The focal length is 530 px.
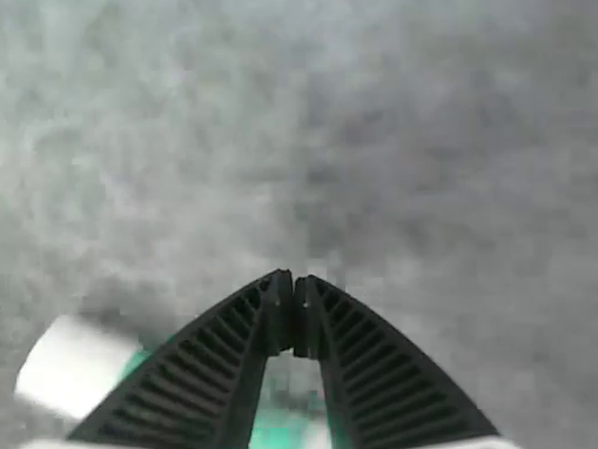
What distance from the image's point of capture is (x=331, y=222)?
12.6 centimetres

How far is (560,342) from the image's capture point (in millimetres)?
129

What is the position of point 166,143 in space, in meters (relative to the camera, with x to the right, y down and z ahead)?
(-0.031, -0.019, 0.125)

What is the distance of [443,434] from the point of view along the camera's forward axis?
85mm

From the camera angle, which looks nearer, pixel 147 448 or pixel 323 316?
pixel 147 448

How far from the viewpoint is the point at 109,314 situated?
139 mm

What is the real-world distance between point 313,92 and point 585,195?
0.067 m

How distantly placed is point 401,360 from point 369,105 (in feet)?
0.180

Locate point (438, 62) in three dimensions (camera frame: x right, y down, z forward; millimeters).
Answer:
(30, -35, 112)

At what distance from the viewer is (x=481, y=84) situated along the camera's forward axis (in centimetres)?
11.3

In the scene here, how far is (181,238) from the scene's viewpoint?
0.131m

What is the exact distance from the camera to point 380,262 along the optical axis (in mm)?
128

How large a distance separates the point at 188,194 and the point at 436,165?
5.9 centimetres

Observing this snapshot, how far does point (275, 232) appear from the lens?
0.128 m

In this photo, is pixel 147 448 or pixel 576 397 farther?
pixel 576 397

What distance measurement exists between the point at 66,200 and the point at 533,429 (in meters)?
0.131

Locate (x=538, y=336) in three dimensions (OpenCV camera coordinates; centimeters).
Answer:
(5.9, 2.8, 12.9)

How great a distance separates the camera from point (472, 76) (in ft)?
0.368

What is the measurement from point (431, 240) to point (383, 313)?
22 millimetres

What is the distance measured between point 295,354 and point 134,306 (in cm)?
4.4
